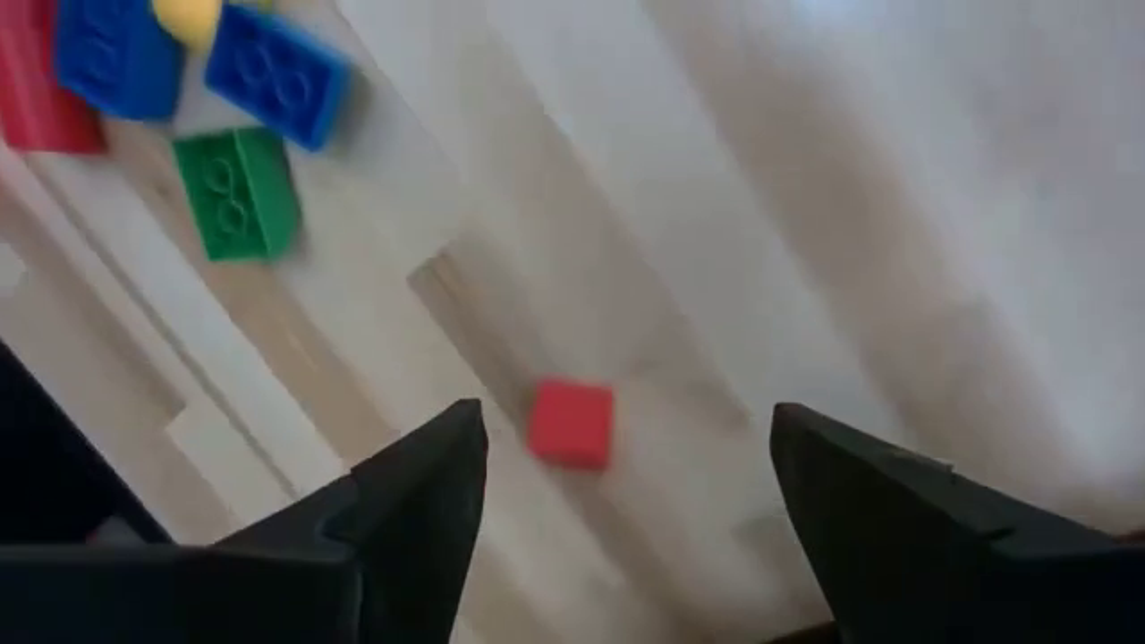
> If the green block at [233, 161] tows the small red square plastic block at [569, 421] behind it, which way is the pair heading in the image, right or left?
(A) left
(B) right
(A)
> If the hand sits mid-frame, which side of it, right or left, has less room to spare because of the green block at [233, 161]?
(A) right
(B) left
(B)
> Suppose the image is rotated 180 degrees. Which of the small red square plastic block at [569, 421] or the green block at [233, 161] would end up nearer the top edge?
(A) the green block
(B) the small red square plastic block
(B)
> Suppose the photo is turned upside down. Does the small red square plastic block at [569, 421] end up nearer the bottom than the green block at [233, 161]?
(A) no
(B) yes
(A)
